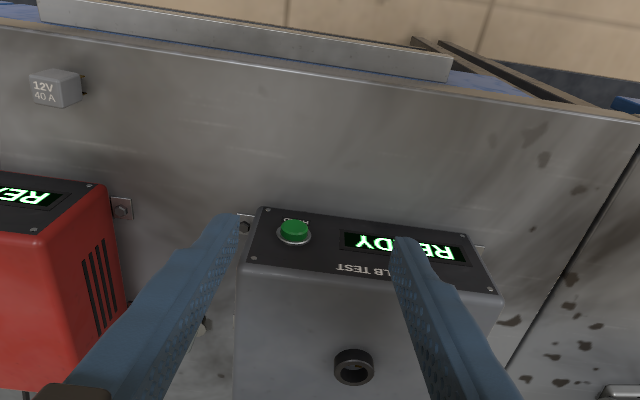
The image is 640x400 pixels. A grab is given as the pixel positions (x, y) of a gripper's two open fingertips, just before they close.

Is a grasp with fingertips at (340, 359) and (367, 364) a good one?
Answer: No

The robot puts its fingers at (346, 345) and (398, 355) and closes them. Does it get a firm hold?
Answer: No

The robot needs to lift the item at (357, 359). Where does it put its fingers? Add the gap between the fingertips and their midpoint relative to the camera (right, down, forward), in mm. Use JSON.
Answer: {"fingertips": [[323, 364], [384, 362]], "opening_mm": 60, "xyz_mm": [33, 159, 360]}

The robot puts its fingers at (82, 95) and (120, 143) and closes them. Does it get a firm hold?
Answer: No

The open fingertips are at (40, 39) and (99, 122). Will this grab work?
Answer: Yes

